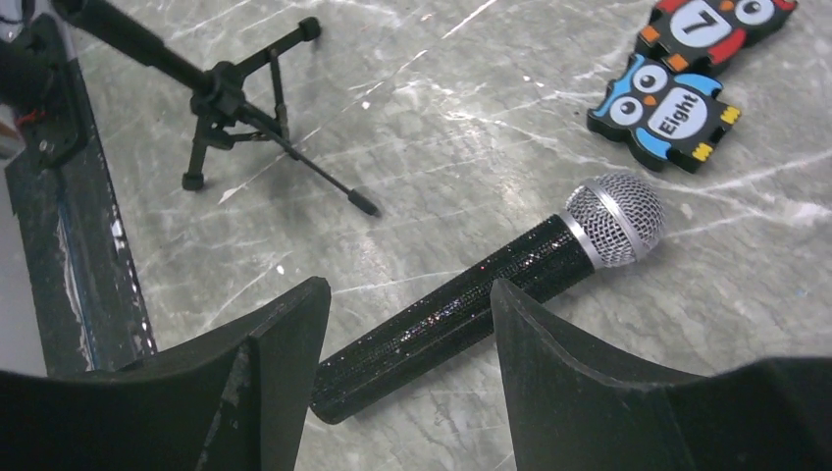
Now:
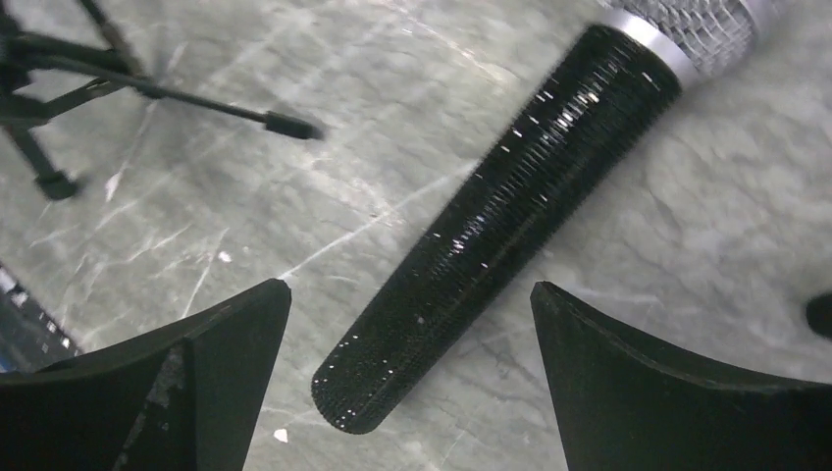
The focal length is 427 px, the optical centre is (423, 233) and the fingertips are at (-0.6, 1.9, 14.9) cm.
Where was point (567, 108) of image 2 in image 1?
[530, 254]
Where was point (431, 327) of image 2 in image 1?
[403, 358]
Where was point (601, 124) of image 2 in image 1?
[549, 270]
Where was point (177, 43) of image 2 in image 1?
[314, 127]
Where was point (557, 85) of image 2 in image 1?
[530, 239]
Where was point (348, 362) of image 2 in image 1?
[339, 366]
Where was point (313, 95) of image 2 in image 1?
[385, 190]
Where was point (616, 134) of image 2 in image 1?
[555, 280]
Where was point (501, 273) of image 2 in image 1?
[459, 339]
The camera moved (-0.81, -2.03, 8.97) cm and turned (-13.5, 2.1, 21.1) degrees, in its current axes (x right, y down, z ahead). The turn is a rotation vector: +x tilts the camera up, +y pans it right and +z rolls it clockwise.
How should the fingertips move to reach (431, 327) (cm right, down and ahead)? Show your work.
In image 1: (403, 358)
Lens distortion: small
Without the rotation = (403, 358) rotated by (13.5, -2.1, -21.1) degrees = (415, 258)
Shift in y = 258 - 327 = -69 px
Pixels from centre = 258 - 233 = 25 px
Depth = (focal length * move down - pixels from centre * move ahead) / shift = (427 * (-2.03) - 25 * 8.97) / (-69) = (-866.81 - 224.25) / (-69) = -1091.06 / (-69) = 15.8 cm
Right of the camera = (x - centre x) * depth / focal length = (431 - 423) * 15.8 / 427 = 0.3 cm
Down from the camera = (y - centre y) * depth / focal length = (327 - 233) * 15.8 / 427 = 3.5 cm
Offset = (right, down, depth) - fingertips = (0.3, 3.5, 15.8) - (-0.6, 1.9, 14.9) = (0.9, 1.6, 0.9) cm
Between the fingers? maybe
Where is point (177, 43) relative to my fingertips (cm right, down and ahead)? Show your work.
In image 1: (314, 127)
Lens distortion: small
Without the rotation = (314, 127) rotated by (13.5, -2.1, -21.1) degrees = (235, 68)
Shift in x = 235 - 177 = 58 px
Pixels from centre = 235 - 423 = -188 px
Depth = (focal length * move right - pixels from centre * move ahead) / shift = (427 * (-0.81) - (-188) * 8.97) / 58 = (-345.87 - (-1686.36)) / 58 = 1340.49 / 58 = 23.1 cm
Right of the camera: about -13.5 cm
Down from the camera: about -10.4 cm
Offset = (right, down, depth) - fingertips = (-13.5, -10.4, 23.1) - (-0.6, 1.9, 14.9) = (-12.9, -12.3, 8.2) cm
Between the fingers? no
